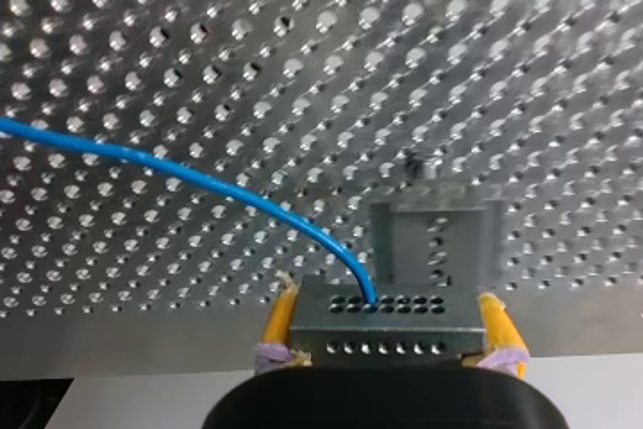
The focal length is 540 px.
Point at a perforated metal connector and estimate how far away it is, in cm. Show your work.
Position in the image: (418, 328)
Edges: (294, 319), (483, 332)
Apparent size = √((483 - 294)² + (332 - 319)²) = 189 px
Physical size ≈ 4.0 cm
Distance from the camera = focal length · physical size / apparent size = 540 · 4.0 / 189 = 11.4 cm
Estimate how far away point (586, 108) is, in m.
0.270
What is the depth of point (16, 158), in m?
0.298
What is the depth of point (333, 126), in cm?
28.0
